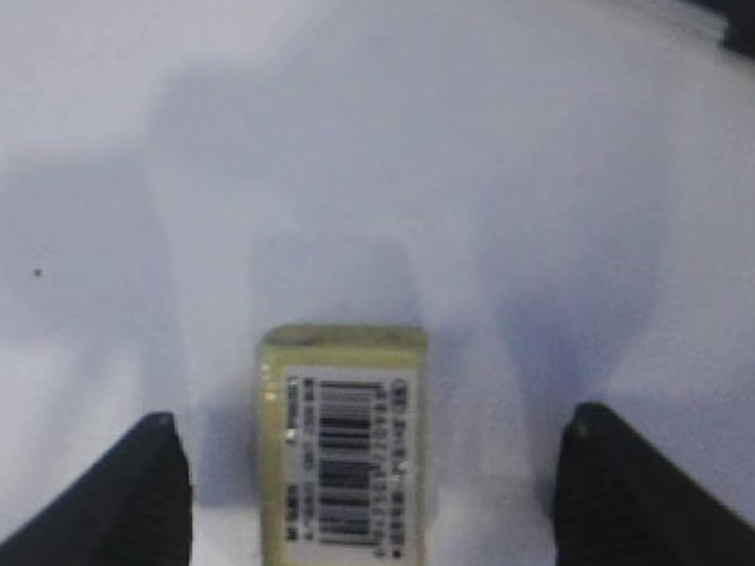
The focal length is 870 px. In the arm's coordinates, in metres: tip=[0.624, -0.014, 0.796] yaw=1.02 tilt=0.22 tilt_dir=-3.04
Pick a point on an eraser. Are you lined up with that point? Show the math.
Eraser: at (342, 472)
Going straight down, the gripper lands at: (367, 436)
Gap right in the picture ≈ -0.003 m
Gap up in the picture ≈ -0.002 m
Picture right, in the arm's axes = (cos(yaw), sin(yaw)) = (cos(1.02), sin(1.02)) = (0.523, 0.852)
Picture up, in the arm's axes = (-sin(yaw), cos(yaw)) = (-0.852, 0.523)
Move = gap right × picture right + gap up × picture up = -0.003 × (0.523, 0.852) + (-0.002) × (-0.852, 0.523) = (0.000, -0.004) m
Target = tip + move = (0.624, -0.014) + (0.000, -0.004) = (0.624, -0.018) m
Length of the move = √(0.000² + (-0.004)²) = 0.004 m
Lined up (within 0.02 m)? 0.004 < 0.02, so yes
